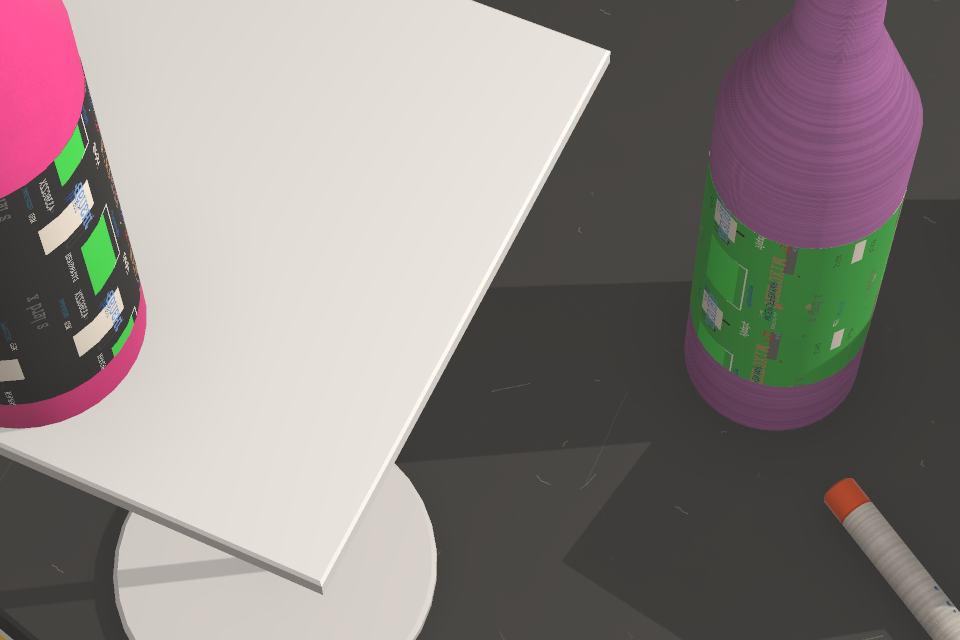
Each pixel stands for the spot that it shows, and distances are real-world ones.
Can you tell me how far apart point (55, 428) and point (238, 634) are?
0.952 ft

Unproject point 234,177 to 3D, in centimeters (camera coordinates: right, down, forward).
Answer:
(-7.6, -4.4, 72.7)

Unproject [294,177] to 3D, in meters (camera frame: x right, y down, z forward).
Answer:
(-0.057, -0.044, 0.727)

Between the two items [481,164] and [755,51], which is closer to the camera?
[481,164]

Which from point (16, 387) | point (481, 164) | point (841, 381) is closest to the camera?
point (16, 387)

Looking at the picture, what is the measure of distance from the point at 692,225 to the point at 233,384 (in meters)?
0.411

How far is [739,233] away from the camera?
2.923 ft

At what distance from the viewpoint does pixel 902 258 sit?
3.448 feet

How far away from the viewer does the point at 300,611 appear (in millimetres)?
962

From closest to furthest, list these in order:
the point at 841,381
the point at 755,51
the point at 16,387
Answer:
the point at 16,387
the point at 755,51
the point at 841,381

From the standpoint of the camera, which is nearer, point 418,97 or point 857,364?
point 418,97

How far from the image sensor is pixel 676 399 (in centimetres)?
101.7

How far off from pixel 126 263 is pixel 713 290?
1.108 feet

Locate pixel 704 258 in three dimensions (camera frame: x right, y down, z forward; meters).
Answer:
(0.090, -0.025, 0.939)

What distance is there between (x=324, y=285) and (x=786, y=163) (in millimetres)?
212

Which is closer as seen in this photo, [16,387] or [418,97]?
[16,387]

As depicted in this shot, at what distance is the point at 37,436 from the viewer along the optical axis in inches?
26.91

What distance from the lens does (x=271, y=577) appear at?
969 millimetres

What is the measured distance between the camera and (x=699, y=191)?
107.0 centimetres

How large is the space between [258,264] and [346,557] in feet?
0.940

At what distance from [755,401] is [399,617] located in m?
0.175

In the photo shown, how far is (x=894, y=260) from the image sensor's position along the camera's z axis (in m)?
1.050

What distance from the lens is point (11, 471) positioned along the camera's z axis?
100.4 cm
